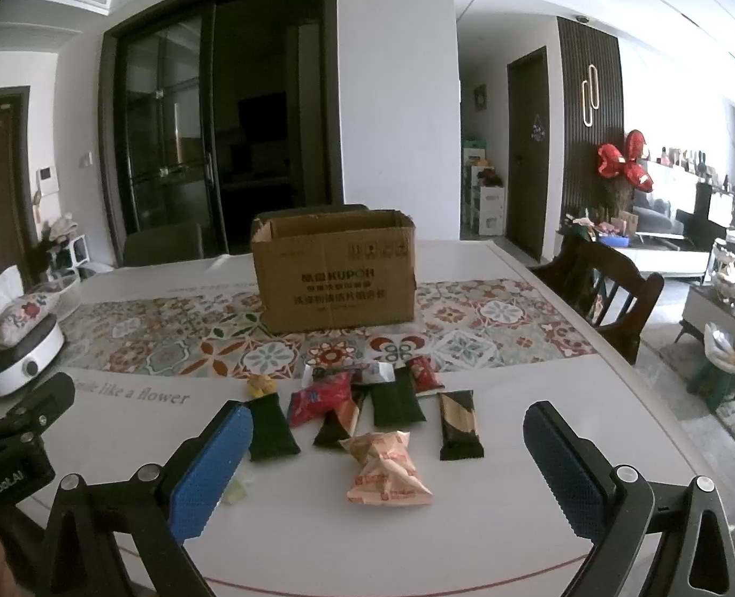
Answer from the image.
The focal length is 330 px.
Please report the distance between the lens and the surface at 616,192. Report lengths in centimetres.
That's 208 centimeters.
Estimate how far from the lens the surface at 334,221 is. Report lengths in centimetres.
It's about 57 centimeters away.
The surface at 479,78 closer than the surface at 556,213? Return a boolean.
False
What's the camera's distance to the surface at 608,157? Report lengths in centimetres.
197 centimeters, roughly.
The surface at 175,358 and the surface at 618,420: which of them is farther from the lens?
The surface at 175,358 is the farther one.
